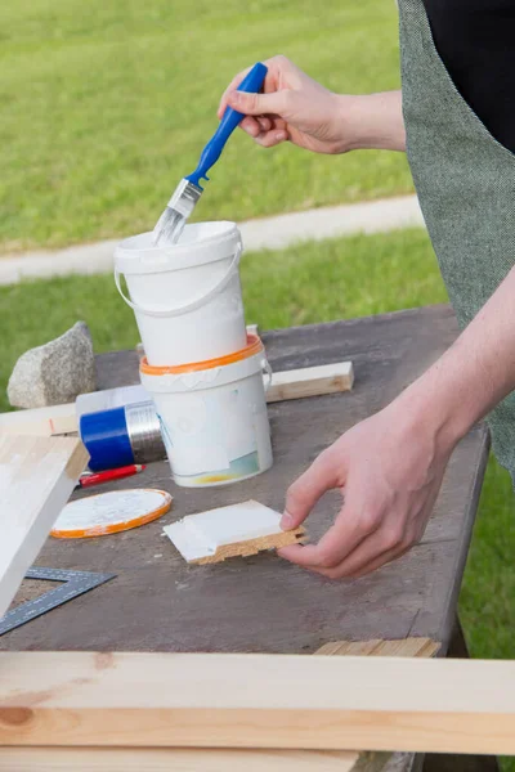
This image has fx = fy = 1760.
the white plastic bucket at (214, 417)–the paintbrush at (205, 164) distance ... 0.3 metres
range the gray stone at (54, 371) to the light wood plank at (310, 381) ... 0.3 metres
the white plastic bucket at (214, 417) depth estimate ... 1.7 metres
distant one of the point at (510, 650), the wooden plank at (229, 533) ... The point at (510, 650)
farther from camera (the round orange lid at (206, 363) vs the gray stone at (54, 371)) ... The gray stone
the point at (106, 614) compared to the point at (204, 416), nearer ... The point at (106, 614)
the light wood plank at (310, 381) or the point at (103, 618) nearer camera ... The point at (103, 618)
